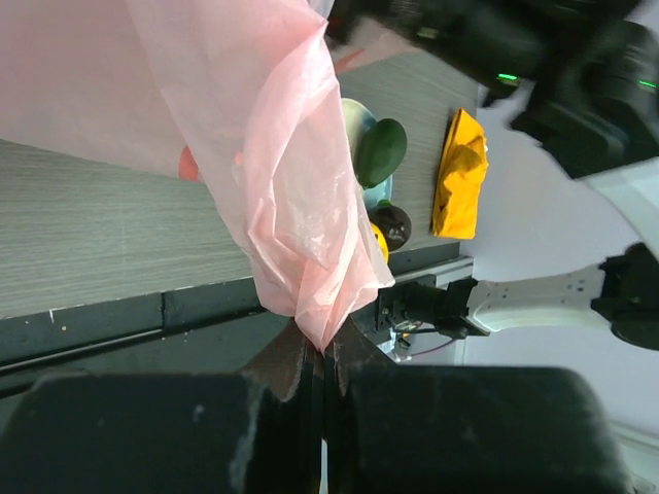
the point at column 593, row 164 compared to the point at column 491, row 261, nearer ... the point at column 593, row 164
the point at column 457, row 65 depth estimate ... 24.1 cm
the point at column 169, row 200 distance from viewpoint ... 35.1 cm
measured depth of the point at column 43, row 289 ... 28.6 cm
